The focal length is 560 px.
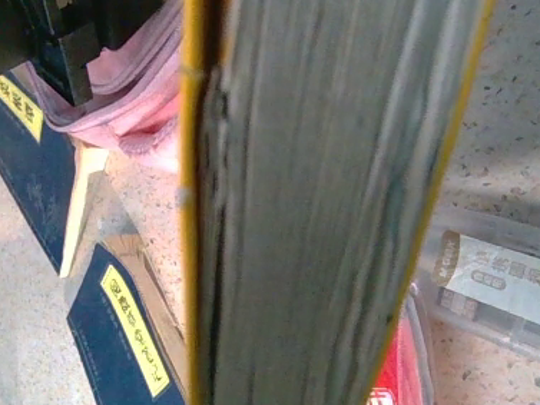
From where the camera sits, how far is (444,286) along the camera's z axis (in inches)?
8.62

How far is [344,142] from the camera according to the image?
1.89 inches

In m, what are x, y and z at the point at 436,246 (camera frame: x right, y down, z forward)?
(0.065, 0.018, 0.223)

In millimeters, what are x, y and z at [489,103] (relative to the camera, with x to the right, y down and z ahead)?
(86, -38, 224)

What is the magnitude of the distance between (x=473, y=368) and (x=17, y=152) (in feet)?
1.451

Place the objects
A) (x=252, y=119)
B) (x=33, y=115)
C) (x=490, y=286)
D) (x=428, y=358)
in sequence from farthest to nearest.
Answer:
1. (x=33, y=115)
2. (x=428, y=358)
3. (x=490, y=286)
4. (x=252, y=119)

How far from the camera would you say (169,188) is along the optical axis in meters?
0.370

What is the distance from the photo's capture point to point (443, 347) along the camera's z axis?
0.237 meters

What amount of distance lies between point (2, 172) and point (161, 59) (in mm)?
353

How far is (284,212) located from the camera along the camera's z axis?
0.049m

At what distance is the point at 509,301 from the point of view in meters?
0.200

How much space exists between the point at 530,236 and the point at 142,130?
0.186m

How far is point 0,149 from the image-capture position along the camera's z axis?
1.789 ft

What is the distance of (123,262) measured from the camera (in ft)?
1.231

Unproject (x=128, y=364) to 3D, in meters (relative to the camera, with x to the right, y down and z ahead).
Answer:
(-0.101, 0.116, 0.392)

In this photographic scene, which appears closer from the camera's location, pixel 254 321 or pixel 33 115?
pixel 254 321

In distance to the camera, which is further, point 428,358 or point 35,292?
point 35,292

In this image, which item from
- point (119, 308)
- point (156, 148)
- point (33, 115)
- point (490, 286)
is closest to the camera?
point (490, 286)

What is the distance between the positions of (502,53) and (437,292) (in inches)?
3.76

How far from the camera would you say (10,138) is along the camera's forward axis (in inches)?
20.58

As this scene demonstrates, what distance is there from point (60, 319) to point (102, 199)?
0.438 feet

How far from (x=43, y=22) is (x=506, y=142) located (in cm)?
19.2

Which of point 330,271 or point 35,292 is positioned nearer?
point 330,271
